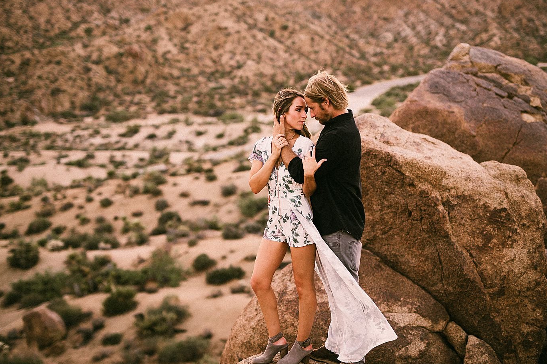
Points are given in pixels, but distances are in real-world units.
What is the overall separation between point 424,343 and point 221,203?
1309 cm

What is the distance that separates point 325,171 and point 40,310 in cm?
960

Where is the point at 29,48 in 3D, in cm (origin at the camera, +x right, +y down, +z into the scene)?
(-2666, -1455, 3901)

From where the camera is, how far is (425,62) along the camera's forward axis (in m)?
40.1

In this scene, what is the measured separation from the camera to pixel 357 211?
9.01 feet

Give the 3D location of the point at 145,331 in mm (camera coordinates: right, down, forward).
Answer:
(-3168, 3707, 8825)

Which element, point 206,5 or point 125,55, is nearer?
point 125,55

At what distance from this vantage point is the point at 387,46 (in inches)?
1880

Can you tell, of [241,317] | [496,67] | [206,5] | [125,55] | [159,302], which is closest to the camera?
[241,317]

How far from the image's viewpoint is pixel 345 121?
2729 millimetres

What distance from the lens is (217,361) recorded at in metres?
7.71

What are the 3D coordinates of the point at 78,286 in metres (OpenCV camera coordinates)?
(-5.98, 3.22, 10.93)

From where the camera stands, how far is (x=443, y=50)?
42.3 metres

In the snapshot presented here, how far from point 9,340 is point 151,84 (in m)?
34.0

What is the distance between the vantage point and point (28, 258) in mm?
12255

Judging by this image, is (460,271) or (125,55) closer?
(460,271)

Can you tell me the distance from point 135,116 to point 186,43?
57.8ft

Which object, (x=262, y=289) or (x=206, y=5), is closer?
(x=262, y=289)

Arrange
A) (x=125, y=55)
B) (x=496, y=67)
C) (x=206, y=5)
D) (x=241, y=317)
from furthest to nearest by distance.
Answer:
(x=206, y=5) > (x=125, y=55) > (x=496, y=67) > (x=241, y=317)

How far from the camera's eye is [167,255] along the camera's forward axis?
39.5ft

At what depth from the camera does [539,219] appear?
3.89 m

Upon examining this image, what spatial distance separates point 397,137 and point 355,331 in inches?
99.7

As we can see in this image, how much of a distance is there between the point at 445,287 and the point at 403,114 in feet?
11.8
